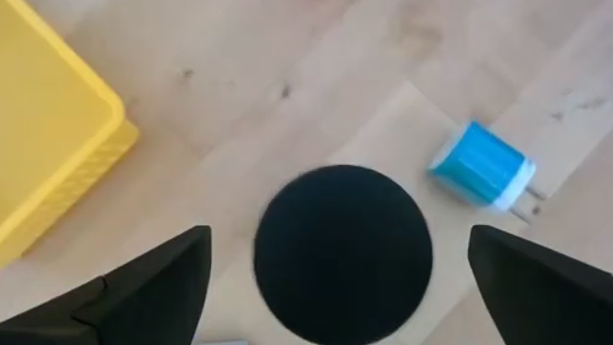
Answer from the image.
Question: Let me check the distance from the spot at (131, 190) to the blue plug @ (485, 170).
A. 16.8 cm
B. 9.6 cm
Answer: A

Question: What's the front-to-back distance from the blue plug @ (485, 170) to the spot at (136, 71), relative to the camera?
A. 3.1 cm
B. 1.6 cm
Answer: A

Question: Find the depth of the spot at (452, 154).
A. 11.9 cm
B. 18.0 cm
C. 27.2 cm
Answer: B

Question: How far is the spot at (245, 26) from where the picture was taken?
A. 11.8 cm
B. 37.5 cm
C. 6.6 cm
D. 21.0 cm
Answer: D

